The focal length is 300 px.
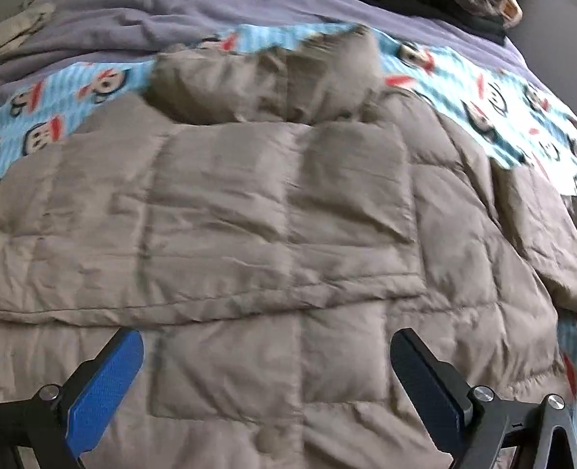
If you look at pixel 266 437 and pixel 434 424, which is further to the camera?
pixel 266 437

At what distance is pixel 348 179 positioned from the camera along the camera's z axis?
19.8 centimetres

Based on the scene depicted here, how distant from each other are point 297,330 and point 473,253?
14.5cm

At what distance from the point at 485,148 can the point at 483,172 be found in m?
0.095

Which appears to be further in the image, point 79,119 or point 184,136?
point 79,119

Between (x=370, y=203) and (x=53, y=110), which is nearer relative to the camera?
(x=370, y=203)

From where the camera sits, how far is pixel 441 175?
0.223m

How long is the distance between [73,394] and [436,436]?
4.10 inches

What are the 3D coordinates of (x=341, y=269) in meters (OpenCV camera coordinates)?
(0.033, 0.022, 0.181)

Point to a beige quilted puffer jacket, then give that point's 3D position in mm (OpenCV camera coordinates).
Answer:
(277, 213), at (-7, -13, 189)

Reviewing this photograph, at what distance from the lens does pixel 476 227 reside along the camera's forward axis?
20.5cm

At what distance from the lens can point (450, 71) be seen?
34.6cm

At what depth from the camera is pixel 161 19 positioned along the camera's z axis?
14.06 inches

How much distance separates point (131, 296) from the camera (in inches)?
6.25

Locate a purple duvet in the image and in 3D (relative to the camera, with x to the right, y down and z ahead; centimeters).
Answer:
(214, 0), at (-12.1, -42.0, 39.8)

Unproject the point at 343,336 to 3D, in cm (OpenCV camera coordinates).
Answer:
(3.3, 5.9, 16.5)

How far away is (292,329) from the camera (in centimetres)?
16.5

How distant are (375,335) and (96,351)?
0.569 ft

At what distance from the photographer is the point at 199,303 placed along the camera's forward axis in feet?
0.526
